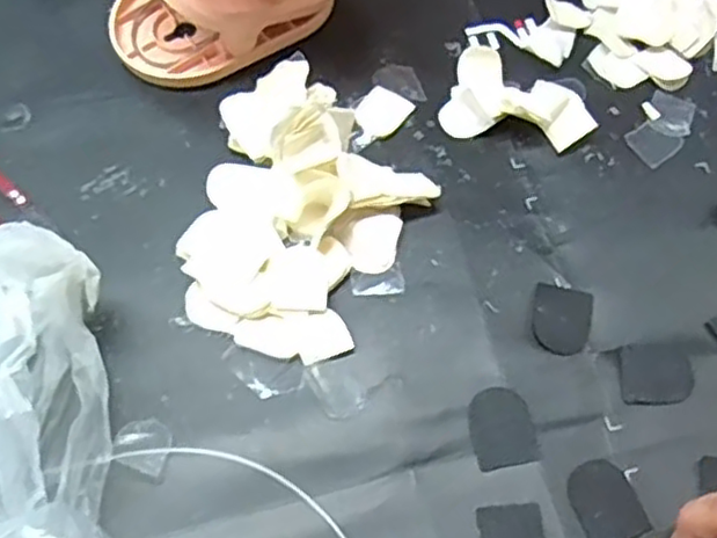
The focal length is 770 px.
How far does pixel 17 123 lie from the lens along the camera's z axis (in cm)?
40.2

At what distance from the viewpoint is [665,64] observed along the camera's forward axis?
42.4cm

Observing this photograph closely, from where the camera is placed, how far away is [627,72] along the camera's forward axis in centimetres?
42.5

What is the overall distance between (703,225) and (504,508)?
17.9 cm

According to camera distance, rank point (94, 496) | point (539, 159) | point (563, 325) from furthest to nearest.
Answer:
point (539, 159) → point (563, 325) → point (94, 496)

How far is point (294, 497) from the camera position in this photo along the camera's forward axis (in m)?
0.328

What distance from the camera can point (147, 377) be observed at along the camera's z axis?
0.350 metres

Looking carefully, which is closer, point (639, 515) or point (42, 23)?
point (639, 515)

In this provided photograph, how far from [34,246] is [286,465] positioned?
0.440 ft

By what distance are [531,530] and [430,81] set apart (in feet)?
0.773

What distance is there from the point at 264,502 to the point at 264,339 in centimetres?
7.1

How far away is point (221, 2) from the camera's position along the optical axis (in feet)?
1.268

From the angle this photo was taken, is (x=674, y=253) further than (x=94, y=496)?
Yes

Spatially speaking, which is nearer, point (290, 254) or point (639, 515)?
point (639, 515)

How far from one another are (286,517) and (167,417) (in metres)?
0.068

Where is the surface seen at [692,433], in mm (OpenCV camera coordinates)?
(150, 74, 342)

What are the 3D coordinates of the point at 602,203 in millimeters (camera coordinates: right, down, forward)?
(125, -34, 391)

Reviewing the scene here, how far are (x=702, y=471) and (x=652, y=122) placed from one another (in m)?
0.187

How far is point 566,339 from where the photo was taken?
35.8 cm

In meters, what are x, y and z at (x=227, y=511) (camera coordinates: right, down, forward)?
(-0.054, 0.101, 0.324)

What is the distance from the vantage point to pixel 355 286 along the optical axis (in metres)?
0.366

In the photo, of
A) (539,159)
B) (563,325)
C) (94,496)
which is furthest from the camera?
(539,159)

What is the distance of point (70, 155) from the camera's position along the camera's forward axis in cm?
39.8
